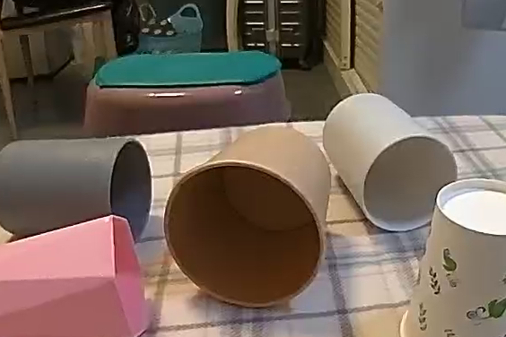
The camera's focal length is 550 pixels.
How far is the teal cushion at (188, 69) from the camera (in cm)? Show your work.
Physical size ≈ 31.4 cm
Edges: (97, 72), (280, 67)
Size in the image = √((280 − 97)² + (72 − 67)²) = 183 px
Depth = focal length × physical size ÷ size in the image = 550 × 31.4 ÷ 183 = 94.4 cm
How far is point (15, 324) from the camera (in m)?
0.261
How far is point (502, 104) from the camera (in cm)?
135.4
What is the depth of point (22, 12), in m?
1.797
